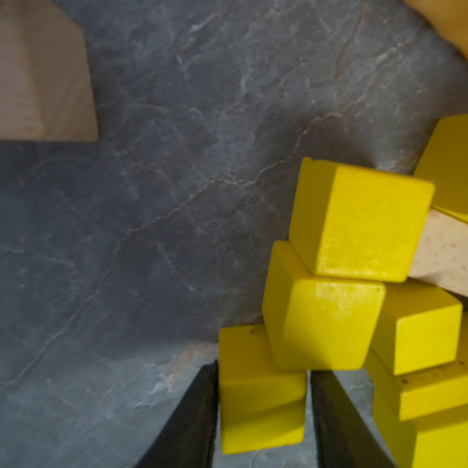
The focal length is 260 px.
the small yellow block located at (259,404) camera range: 8.4 cm
grip width for the small yellow block located at (259,404): 2.7 cm
